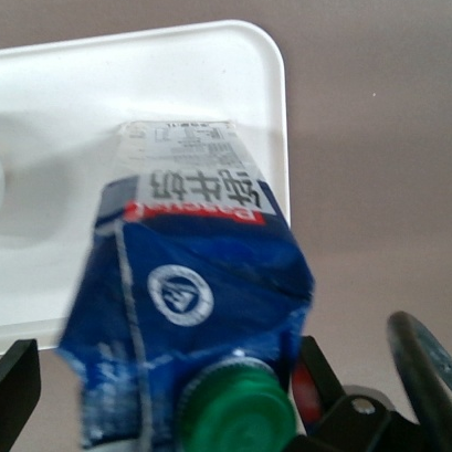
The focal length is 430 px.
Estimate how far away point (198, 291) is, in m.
0.117
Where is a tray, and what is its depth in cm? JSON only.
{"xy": [60, 98], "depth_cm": 27.6}
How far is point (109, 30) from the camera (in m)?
0.266
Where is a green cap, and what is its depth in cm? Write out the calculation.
Position in the image: (237, 408)
Edge pixels: (179, 405), (291, 405)
Apparent size = 291 - 179 = 112 px
True size ≈ 2.8 cm
Distance from the camera = focal length × true size / apparent size = 430 × 2.8 / 112 = 10.8 cm
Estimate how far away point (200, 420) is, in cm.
10.3
